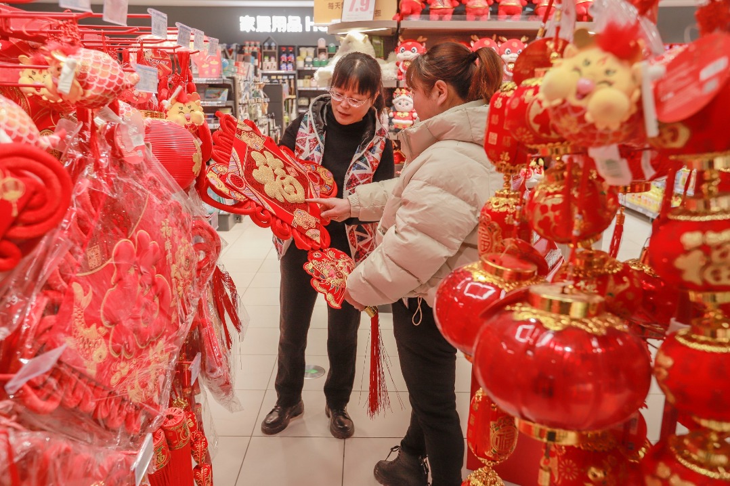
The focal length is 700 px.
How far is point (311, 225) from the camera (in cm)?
266.8
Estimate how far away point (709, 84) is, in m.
1.101
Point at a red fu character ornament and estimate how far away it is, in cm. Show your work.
Position in the image: (334, 292)
Endpoints: (321, 250), (389, 405)
Apparent size = √((389 - 321)² + (405 - 250)²) = 169 px
True size ≈ 63.1 cm
Depth = focal length · true size / apparent size = 700 · 63.1 / 169 = 261.4 cm
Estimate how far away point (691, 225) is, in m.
1.181
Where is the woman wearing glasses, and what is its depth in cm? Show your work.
Position in the image: (352, 164)
Endpoints: (282, 429), (357, 53)
Apparent size = √((357 - 282)² + (429 - 53)²) = 383 px
True size ≈ 164.1 cm
Depth = focal length · true size / apparent size = 700 · 164.1 / 383 = 299.9 cm
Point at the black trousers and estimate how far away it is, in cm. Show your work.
Position in the image: (429, 392)
Endpoints: (412, 298), (447, 485)
Apparent size = √((447 - 412)² + (485 - 298)²) = 190 px
True size ≈ 68.3 cm
Depth = focal length · true size / apparent size = 700 · 68.3 / 190 = 251.6 cm
